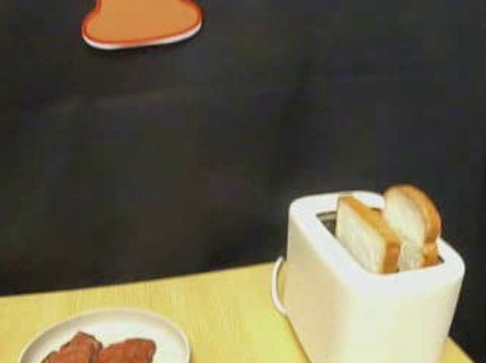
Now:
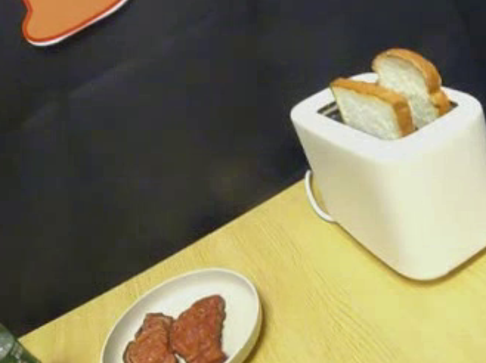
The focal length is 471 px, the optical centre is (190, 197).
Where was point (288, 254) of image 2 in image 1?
[232, 328]
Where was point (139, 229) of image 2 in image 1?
[101, 248]
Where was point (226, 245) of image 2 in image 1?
[178, 297]
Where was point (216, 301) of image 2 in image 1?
[148, 345]
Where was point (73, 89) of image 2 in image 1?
[103, 96]
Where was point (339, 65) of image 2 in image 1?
[353, 177]
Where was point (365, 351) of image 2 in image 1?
out of view
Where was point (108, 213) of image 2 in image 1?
[80, 223]
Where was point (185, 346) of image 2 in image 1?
out of view
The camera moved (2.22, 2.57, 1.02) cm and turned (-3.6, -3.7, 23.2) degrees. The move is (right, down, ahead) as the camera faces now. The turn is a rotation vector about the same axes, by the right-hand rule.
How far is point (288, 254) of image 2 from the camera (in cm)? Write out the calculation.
Same point in image 1: (232, 328)
Lens distortion: too large to triangulate
Estimated depth: about 55.6 cm
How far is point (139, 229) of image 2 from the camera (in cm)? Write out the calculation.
Same point in image 1: (101, 248)
Lens distortion: too large to triangulate
Estimated depth: about 68.4 cm
